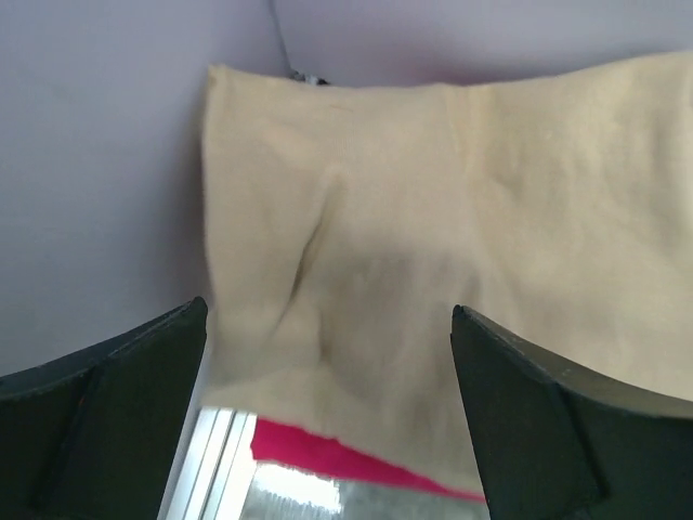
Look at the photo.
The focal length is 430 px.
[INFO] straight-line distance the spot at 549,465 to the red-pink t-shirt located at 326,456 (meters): 0.18
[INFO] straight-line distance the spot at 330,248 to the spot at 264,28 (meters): 0.12
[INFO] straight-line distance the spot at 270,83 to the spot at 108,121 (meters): 0.10
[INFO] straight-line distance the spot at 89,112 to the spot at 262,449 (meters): 0.19
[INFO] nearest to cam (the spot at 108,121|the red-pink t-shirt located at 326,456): spot at 108,121
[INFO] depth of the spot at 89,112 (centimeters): 13
